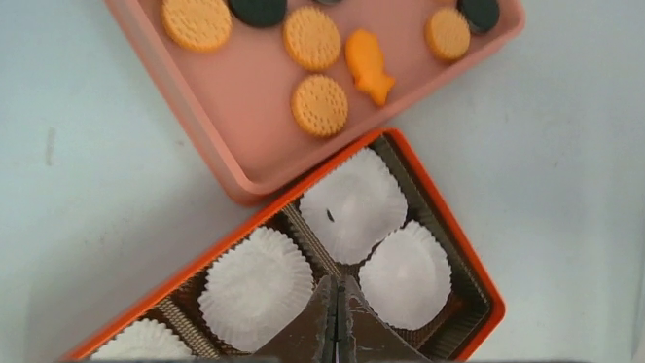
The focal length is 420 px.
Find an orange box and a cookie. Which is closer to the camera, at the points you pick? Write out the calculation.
Orange box: pixel (450, 338), depth ≈ 37.7 cm
Cookie: pixel (190, 28), depth ≈ 29.4 cm
Depths: 29.4 < 37.7
Closer to the camera: cookie
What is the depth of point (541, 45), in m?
0.483
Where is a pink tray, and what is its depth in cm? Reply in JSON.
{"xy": [227, 88], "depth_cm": 31.5}
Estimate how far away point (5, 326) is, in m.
0.269
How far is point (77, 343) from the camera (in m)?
0.285
